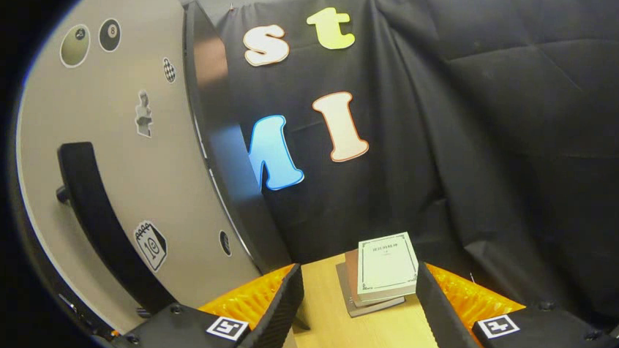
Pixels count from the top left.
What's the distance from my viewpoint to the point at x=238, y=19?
Around 0.806 meters.
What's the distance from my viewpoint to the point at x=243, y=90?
Around 0.839 meters.
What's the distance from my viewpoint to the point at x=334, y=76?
Around 0.907 meters.
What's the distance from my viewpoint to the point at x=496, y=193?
Around 0.607 meters.
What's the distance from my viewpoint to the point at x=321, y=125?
Around 0.914 meters.
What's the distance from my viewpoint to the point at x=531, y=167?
Around 0.466 meters.
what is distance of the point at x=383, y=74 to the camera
It's roughly 0.891 meters from the lens.
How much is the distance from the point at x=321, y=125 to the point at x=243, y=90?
Approximately 0.355 meters.
